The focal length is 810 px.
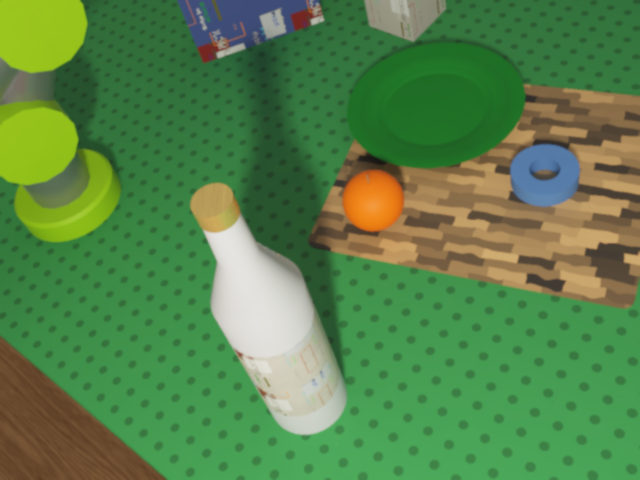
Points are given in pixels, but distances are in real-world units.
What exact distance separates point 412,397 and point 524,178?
269mm

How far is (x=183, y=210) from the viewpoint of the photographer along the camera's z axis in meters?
0.962

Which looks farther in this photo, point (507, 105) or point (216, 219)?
point (507, 105)

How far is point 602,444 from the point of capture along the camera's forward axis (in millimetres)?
695

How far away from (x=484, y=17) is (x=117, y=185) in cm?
51.8

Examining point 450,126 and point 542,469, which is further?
point 450,126

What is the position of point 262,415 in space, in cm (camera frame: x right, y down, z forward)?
(-5.5, 16.9, 77.9)

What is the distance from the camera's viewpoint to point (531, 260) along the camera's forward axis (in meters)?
0.819

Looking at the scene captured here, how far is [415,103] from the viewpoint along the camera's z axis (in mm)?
981

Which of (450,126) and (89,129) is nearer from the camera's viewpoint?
(450,126)

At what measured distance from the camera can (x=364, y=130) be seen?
960 mm

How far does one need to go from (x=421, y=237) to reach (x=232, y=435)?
11.21 inches

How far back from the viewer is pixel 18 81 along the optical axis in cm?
83.2

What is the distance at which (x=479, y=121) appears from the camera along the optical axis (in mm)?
942

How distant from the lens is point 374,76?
1.012 m

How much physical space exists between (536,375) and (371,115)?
38.4cm

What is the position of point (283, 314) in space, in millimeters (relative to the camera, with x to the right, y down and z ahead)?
(-28, 56, 611)
